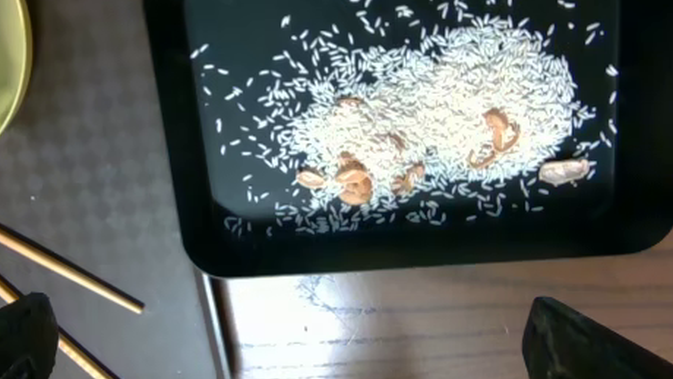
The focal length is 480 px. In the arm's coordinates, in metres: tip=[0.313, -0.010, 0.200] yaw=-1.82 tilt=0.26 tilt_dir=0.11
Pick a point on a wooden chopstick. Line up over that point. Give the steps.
Wooden chopstick: at (88, 280)
Spot straight below the gripper: (316, 158)
Offset right in the picture ≈ -0.160 m
Offset up in the picture ≈ -0.092 m
Picture right, in the arm's axes = (cos(yaw), sin(yaw)) = (cos(-1.82), sin(-1.82)) = (-0.247, -0.969)
Picture up, in the arm's axes = (-sin(yaw), cos(yaw)) = (0.969, -0.247)
Move = offset right * picture right + offset up * picture up = -0.160 * (-0.247, -0.969) + (-0.092) * (0.969, -0.247) = (-0.050, 0.178) m
Target = tip + move = (0.313, -0.010) + (-0.050, 0.178) = (0.263, 0.168) m
Distance to move = sqrt((-0.050)^2 + 0.178^2) = 0.185 m
Lined up before moving (within 0.02 m)? 0.185 >= 0.02, so no
